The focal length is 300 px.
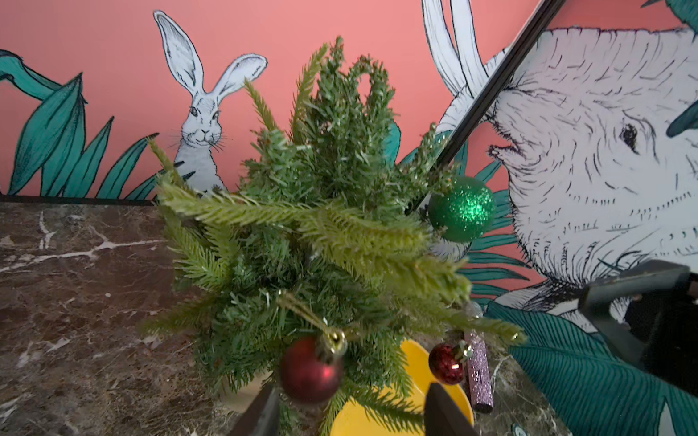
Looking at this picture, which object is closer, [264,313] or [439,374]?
[264,313]

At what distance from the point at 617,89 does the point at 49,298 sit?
101.1 centimetres

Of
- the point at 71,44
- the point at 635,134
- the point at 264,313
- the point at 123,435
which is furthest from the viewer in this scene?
the point at 635,134

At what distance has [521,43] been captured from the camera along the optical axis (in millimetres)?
750

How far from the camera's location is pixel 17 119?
414mm

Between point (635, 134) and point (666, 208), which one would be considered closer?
point (666, 208)

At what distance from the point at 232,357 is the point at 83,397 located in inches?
9.03

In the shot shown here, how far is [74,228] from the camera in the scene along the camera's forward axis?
444mm

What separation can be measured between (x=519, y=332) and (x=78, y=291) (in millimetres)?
499

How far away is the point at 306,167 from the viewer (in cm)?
21.6

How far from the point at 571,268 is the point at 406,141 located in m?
0.48

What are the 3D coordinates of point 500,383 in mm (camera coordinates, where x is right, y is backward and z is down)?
(319, -617, 328)

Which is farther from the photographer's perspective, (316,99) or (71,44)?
(71,44)

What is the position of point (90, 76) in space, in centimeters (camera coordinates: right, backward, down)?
(-36.1, -42.7, -18.4)

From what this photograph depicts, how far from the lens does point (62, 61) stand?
40.3 cm

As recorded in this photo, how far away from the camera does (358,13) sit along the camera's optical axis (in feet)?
1.83

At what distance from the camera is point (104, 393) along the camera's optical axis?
0.33 metres

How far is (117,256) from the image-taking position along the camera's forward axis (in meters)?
0.44

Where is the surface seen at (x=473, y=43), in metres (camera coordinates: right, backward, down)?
(0.293, -0.717, -0.383)

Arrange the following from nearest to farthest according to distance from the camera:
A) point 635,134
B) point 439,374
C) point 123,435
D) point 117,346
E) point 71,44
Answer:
point 439,374, point 123,435, point 117,346, point 71,44, point 635,134

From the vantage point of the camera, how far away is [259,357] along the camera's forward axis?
23.3 centimetres

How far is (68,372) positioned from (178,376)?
109 millimetres

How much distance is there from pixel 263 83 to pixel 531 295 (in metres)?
0.76
